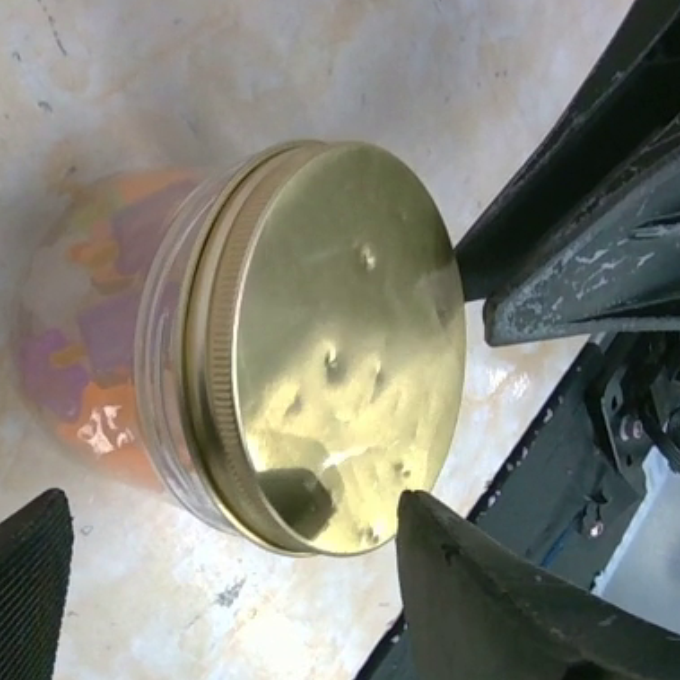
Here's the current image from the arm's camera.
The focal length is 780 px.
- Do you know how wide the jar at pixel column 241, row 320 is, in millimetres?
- 69mm
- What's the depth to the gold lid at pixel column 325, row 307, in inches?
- 5.7in
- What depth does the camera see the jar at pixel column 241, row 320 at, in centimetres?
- 13.1cm
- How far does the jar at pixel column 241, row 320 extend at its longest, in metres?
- 0.104m
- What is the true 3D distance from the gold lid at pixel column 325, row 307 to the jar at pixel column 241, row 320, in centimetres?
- 2.2cm
